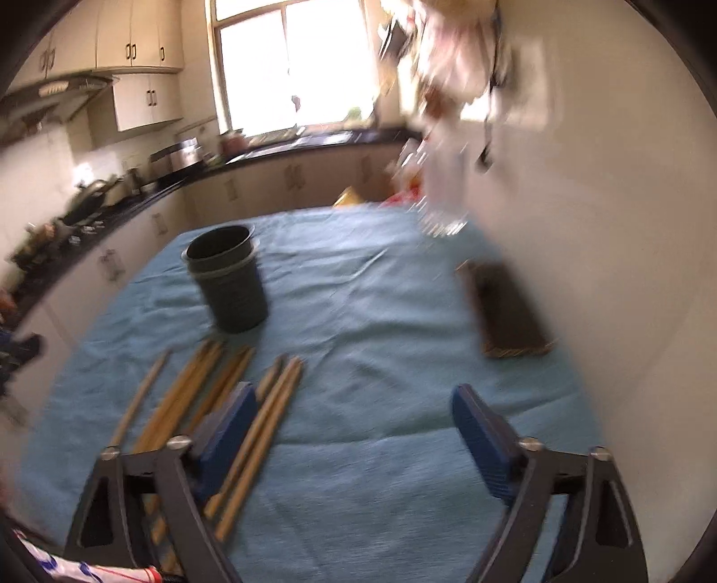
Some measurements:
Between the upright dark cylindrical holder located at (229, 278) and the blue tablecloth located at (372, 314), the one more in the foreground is the upright dark cylindrical holder.
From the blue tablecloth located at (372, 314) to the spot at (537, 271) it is 382 mm.
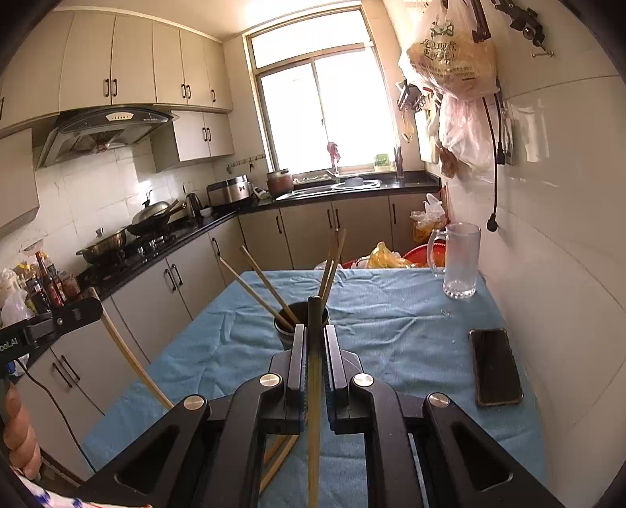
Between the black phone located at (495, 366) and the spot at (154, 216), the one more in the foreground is the black phone located at (495, 366).
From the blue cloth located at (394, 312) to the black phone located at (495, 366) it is 237 mm.
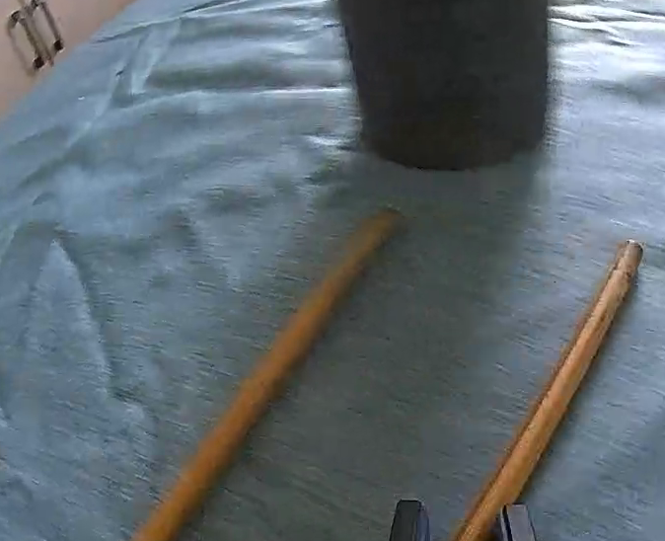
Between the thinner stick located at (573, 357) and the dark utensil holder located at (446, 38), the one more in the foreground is the thinner stick.
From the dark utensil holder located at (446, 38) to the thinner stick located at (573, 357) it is 101 mm.
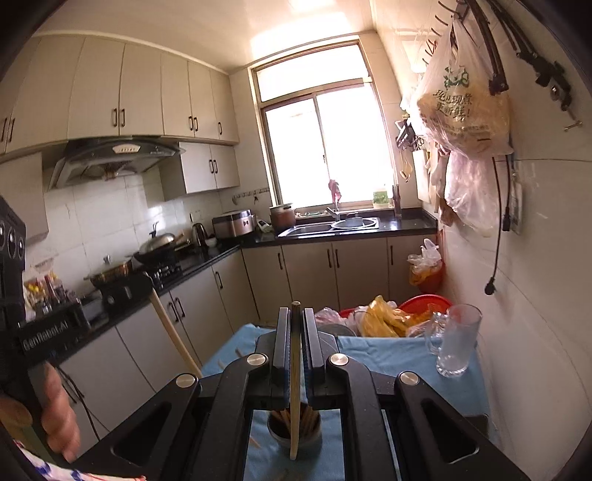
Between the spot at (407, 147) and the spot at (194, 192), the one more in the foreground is the spot at (407, 147).
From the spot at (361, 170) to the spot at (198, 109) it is 1513 mm.
